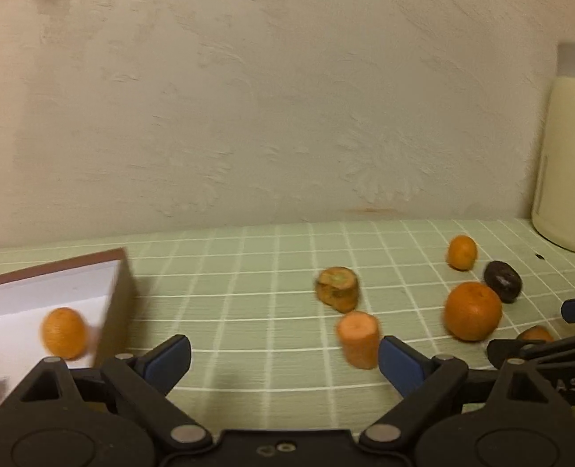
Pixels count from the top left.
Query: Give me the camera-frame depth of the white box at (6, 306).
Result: 0.248 metres.
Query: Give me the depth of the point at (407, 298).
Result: 0.262 metres.
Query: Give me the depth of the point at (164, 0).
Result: 0.320 metres.
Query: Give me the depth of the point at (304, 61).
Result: 0.360 metres.
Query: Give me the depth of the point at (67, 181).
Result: 0.410 metres.
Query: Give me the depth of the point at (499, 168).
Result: 0.404 metres.
